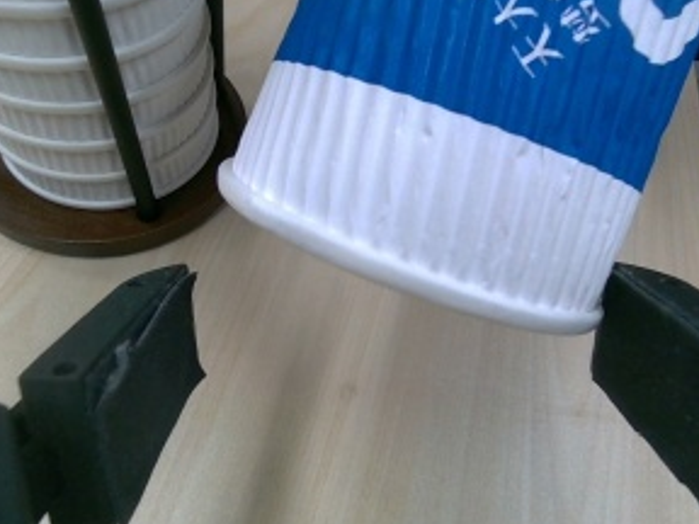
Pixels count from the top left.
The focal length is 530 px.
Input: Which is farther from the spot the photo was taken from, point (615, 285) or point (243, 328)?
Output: point (243, 328)
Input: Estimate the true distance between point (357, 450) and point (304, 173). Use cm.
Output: 11.9 cm
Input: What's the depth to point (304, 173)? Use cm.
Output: 7.3 cm
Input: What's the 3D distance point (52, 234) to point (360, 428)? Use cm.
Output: 12.1 cm
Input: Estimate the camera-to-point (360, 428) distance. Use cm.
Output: 17.1 cm
